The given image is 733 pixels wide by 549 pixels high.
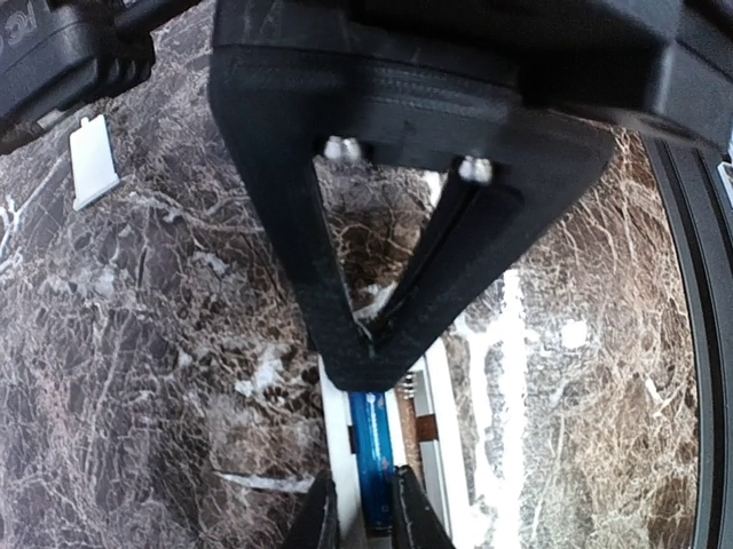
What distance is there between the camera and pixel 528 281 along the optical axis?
133mm

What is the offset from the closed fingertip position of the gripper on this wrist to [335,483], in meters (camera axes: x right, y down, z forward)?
(-0.008, -0.001, -0.002)

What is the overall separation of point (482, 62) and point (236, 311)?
0.11m

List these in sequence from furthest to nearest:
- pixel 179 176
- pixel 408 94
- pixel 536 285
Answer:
1. pixel 179 176
2. pixel 536 285
3. pixel 408 94

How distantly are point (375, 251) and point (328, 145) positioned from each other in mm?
87

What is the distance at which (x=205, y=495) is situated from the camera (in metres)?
0.11

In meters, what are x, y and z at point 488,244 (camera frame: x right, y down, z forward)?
(0.023, -0.006, 0.067)

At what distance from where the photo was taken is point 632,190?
147 mm

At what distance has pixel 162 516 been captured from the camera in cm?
10.6

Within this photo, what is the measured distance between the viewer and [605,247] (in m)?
0.14

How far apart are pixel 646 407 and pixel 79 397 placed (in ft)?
0.71

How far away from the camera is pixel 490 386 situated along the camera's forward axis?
12.0 cm

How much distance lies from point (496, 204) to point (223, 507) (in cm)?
11.9

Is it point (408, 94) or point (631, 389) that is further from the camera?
point (631, 389)

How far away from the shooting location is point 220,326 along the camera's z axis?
13.1 cm

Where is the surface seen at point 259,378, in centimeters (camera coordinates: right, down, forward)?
(-3.2, 3.4, 12.4)

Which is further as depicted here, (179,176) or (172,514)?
(179,176)

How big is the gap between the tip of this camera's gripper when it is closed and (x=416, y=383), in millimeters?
31

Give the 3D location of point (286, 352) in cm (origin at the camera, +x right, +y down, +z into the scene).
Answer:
(-2.3, 2.5, 12.7)

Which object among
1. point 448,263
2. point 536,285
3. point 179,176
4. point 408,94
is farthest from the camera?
point 179,176

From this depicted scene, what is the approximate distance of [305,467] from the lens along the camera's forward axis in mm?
113

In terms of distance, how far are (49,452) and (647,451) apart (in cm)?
23.0

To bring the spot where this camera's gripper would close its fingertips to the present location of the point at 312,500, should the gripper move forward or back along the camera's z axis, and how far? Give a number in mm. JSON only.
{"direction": "back", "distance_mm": 17}

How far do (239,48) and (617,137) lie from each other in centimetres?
19.0

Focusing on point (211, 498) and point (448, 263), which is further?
point (211, 498)

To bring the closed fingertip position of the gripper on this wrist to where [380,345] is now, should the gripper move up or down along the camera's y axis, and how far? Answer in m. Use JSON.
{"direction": "up", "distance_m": 0.038}

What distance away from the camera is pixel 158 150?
16.4 cm
